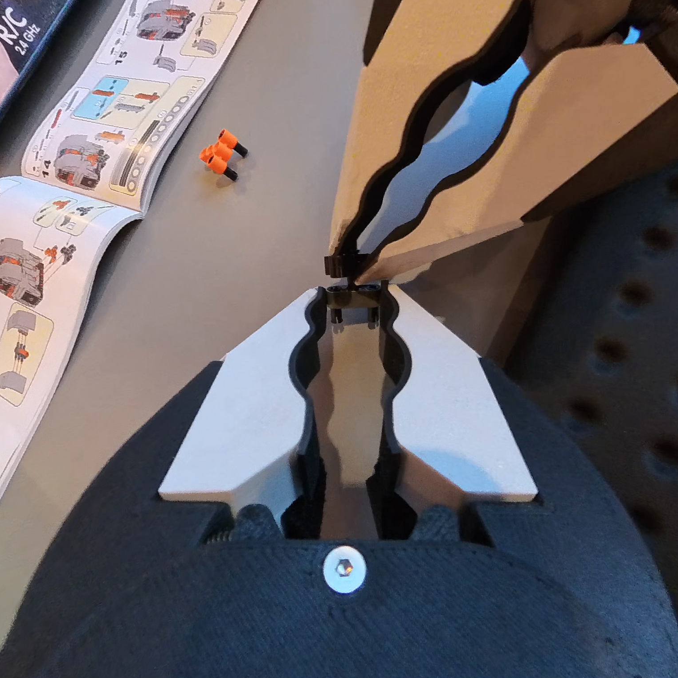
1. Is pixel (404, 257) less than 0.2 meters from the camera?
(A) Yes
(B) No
(A)
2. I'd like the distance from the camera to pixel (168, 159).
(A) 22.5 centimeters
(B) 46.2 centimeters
(A)
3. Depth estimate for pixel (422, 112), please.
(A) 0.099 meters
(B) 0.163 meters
(A)
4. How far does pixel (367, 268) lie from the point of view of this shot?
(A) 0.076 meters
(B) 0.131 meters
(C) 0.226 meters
(B)
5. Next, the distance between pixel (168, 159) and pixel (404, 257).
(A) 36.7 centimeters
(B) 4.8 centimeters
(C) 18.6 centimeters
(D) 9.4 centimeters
(C)
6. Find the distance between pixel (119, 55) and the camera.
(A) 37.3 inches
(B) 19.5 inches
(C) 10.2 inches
(C)
